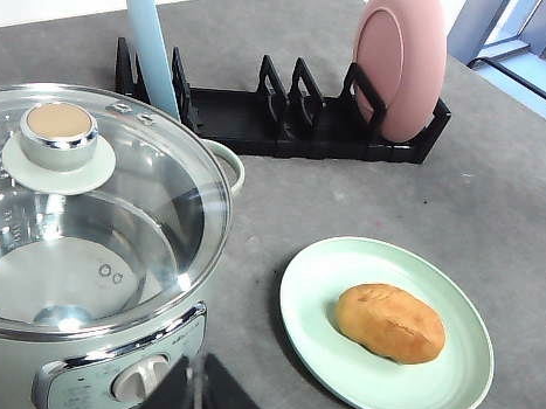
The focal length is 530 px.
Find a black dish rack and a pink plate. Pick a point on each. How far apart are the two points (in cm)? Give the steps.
Black dish rack: at (268, 120), depth ≈ 69.8 cm
Pink plate: at (401, 41), depth ≈ 59.7 cm
Offset in the image plane ≈ 15.1 cm
Depth offset = 69.8 - 59.7 = 10.1 cm
Total distance = √(offset in the image plane² + depth offset²) = √(15.1² + 10.1²) = 18.2 cm
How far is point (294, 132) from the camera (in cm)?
67.2
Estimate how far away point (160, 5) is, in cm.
90.5
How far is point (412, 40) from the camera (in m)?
0.580
